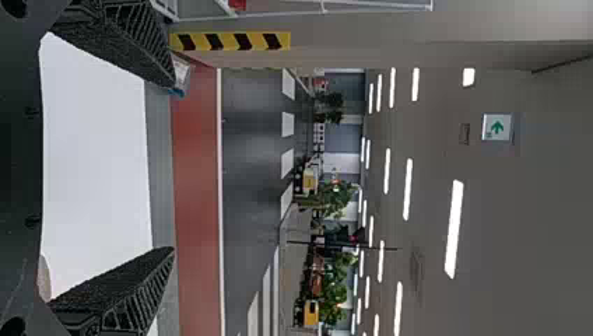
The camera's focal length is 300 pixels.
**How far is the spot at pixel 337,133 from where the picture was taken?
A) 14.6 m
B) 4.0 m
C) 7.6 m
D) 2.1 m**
A)

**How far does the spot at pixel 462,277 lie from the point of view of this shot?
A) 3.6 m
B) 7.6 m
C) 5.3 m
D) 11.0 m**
A)

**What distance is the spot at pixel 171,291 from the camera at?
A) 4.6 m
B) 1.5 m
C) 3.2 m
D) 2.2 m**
D)

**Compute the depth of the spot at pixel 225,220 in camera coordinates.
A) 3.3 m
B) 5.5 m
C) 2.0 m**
A)

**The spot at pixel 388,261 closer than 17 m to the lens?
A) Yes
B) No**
A)

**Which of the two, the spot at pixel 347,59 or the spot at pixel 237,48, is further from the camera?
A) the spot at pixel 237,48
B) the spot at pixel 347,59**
B)

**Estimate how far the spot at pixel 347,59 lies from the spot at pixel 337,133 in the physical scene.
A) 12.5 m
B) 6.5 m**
A)

